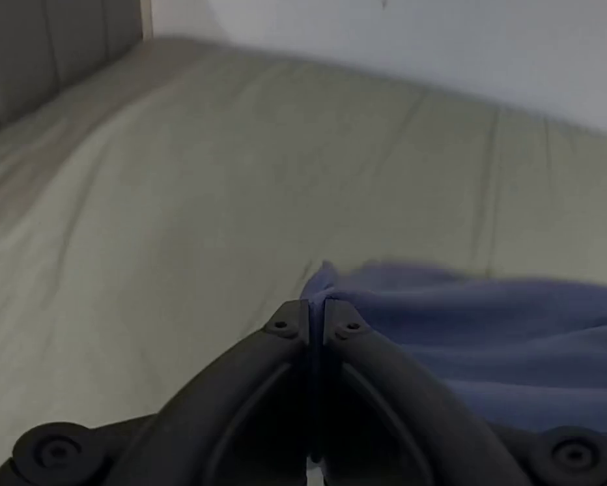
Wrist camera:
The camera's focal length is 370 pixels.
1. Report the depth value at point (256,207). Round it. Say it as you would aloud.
forty-four centimetres
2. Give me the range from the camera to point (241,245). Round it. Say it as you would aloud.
forty centimetres
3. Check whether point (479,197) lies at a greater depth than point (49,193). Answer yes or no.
yes
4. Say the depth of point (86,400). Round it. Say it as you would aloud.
twenty-seven centimetres
